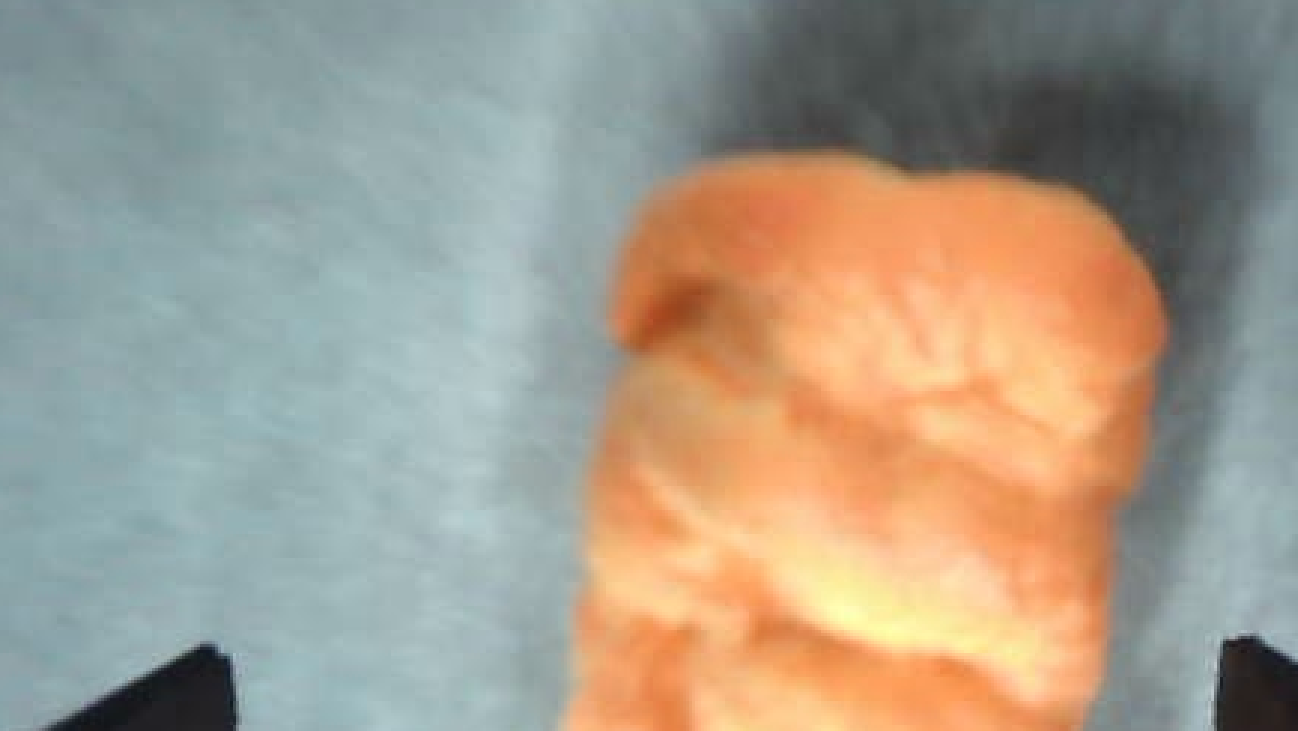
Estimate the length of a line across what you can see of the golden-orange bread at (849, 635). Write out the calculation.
Real size ≈ 5.3 cm
Edge pixels: (577, 600), (1101, 668)
Size in the image = √((1101 − 577)² + (668 − 600)²) = 528 px
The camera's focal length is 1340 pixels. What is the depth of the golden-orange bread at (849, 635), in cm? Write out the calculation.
Distance from the camera = focal length × real size / size in the image = 1340 × 5.3 / 528 = 13.5 cm
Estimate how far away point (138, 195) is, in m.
0.187
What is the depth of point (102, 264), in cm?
19.1
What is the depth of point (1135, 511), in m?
0.160
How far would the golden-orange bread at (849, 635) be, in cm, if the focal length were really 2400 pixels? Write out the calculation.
Distance from the camera = focal length × real size / size in the image = 2400 × 5.3 / 528 = 24.1 cm
